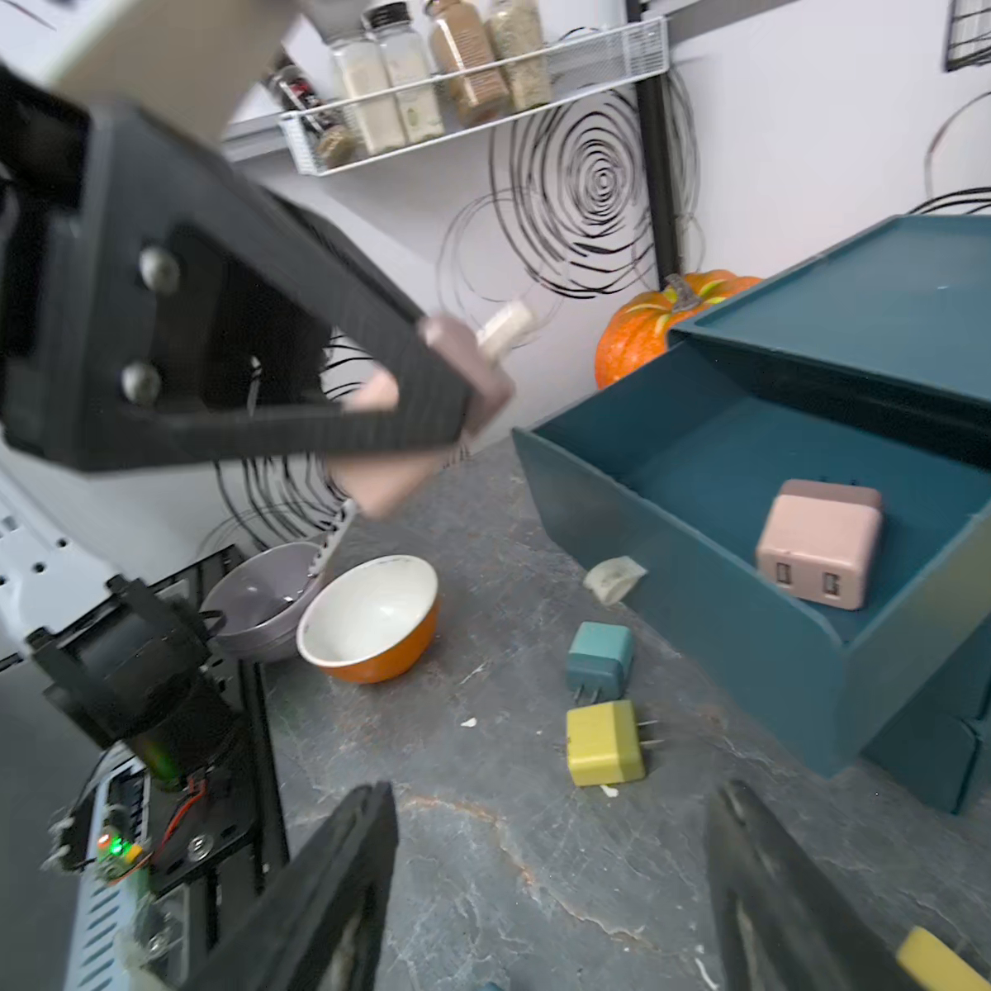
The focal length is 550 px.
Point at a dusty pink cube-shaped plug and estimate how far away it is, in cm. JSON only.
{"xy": [821, 531], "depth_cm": 22.4}
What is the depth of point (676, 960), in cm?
27.3
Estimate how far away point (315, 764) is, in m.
0.416
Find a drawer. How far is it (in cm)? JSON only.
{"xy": [661, 466], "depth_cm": 33.3}
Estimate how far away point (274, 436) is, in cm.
11.8
